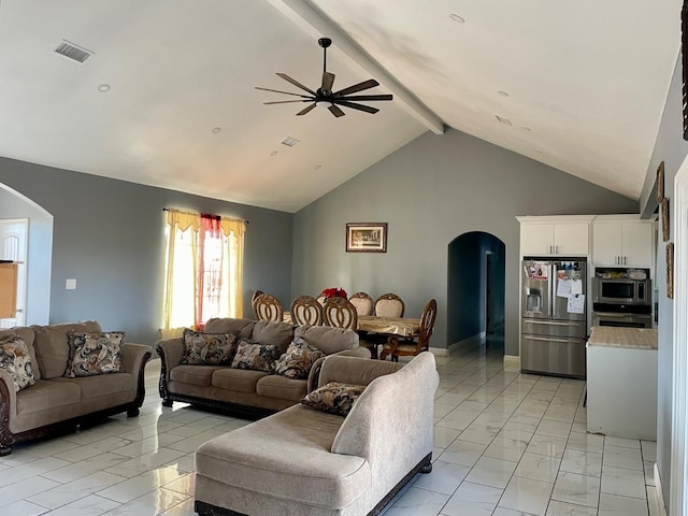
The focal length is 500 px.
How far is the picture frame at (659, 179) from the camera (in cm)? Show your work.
Opposite edges: (660, 162), (659, 203)
Real size ≈ 27.9 cm
Size in the image = √((660 − 659)² + (203 − 162)²) = 41 px
Distance = focal length × real size ÷ size in the image = 500 × 27.9 ÷ 41 = 340.2 cm
